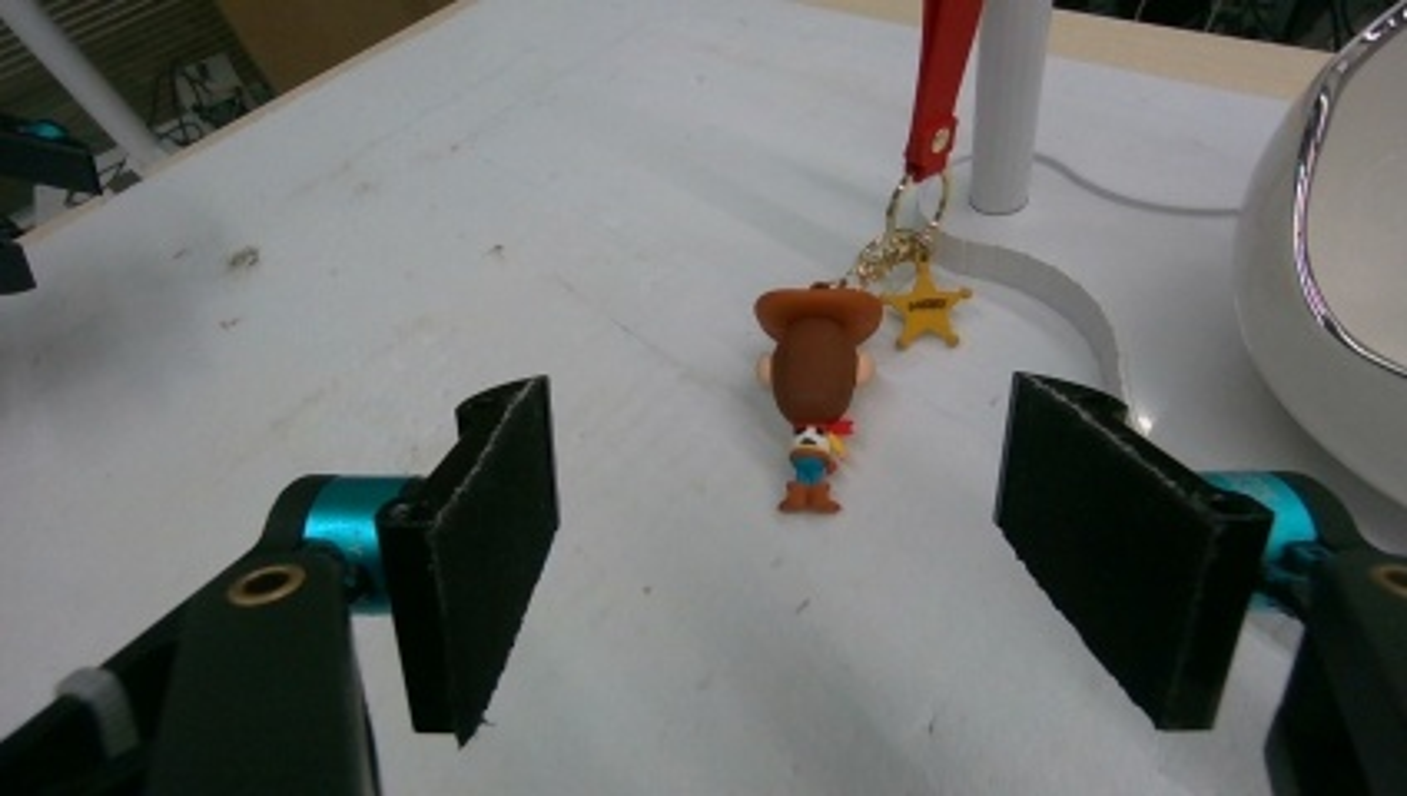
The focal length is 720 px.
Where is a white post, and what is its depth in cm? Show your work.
Position in the image: (1013, 34)
Opposite edges: (978, 104), (1037, 109)
Size in pixels = √((1037 - 978)² + (109 - 104)²) = 59 px
Real size ≈ 1.8 cm
Distance from the camera = focal length · real size / size in pixels = 720 · 1.8 / 59 = 22.0 cm
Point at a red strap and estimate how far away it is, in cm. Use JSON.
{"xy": [944, 71], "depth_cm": 20.2}
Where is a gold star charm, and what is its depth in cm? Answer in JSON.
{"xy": [924, 306], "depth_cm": 24.1}
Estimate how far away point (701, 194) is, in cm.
32.6
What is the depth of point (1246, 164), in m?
0.264
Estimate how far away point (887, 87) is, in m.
0.352
